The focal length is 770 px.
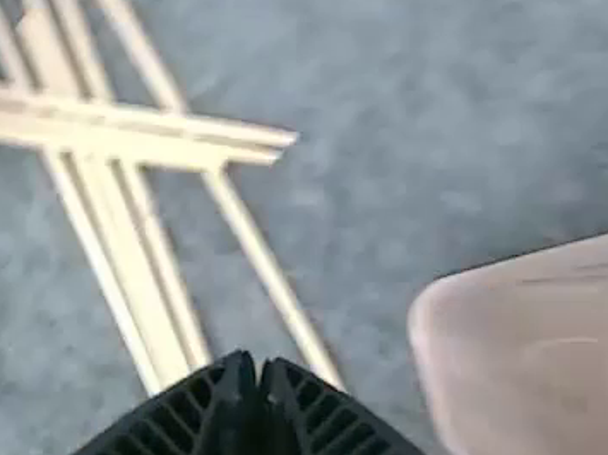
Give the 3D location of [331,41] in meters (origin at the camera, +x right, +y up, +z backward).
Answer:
(0.011, 0.071, -0.299)

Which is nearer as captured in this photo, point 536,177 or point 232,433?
point 232,433

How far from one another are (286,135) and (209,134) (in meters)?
0.029

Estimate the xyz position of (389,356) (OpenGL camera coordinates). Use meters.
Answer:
(0.032, -0.049, -0.287)

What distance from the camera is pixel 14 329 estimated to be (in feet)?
0.908

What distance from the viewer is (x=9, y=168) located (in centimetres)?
28.2

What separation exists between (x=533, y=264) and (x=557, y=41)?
91 mm

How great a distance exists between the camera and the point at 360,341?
28.7 cm

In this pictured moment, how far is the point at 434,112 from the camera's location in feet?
0.982

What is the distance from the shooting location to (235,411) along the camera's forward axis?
119mm

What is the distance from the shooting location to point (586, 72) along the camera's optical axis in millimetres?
307

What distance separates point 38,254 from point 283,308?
0.297 ft

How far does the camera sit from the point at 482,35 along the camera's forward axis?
305mm

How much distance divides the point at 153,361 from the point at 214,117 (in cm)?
9.3

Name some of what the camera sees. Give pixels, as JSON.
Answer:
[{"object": "basket", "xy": [605, 339]}]

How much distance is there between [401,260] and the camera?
29.2 centimetres
